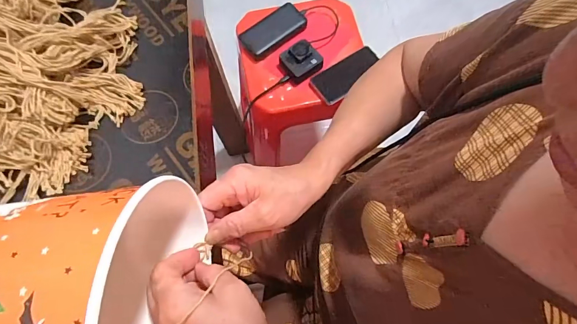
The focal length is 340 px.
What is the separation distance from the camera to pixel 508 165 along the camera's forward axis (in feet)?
0.73

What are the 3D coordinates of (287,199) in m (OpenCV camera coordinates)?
(-0.001, 0.034, 0.310)

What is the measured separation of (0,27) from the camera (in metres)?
0.35

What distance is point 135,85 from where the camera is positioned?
37.2cm

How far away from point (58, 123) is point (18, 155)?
0.05m

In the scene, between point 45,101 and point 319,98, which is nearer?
point 45,101

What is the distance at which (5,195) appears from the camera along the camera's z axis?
0.34 metres

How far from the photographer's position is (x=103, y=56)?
38.2 cm

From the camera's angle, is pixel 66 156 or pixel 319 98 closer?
pixel 66 156

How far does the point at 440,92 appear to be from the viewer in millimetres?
327

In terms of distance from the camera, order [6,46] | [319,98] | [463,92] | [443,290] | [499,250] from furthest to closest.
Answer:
[319,98], [6,46], [463,92], [443,290], [499,250]

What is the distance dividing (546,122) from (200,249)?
28.0 centimetres

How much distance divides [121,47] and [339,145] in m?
0.27

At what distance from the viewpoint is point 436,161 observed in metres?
0.28

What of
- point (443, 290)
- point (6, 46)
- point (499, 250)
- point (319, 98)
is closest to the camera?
point (499, 250)

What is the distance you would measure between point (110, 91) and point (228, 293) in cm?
25.6

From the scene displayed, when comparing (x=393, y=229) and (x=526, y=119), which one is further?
(x=393, y=229)

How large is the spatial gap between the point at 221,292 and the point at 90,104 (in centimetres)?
25.3

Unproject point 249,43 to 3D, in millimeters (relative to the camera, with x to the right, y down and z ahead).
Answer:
(-91, -274, 792)

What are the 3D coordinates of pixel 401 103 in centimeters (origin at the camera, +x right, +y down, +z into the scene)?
(12.8, -6.7, 38.8)

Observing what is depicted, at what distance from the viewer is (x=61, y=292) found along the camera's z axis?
16.9 cm

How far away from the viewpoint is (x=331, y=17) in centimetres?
82.3

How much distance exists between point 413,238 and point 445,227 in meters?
0.04
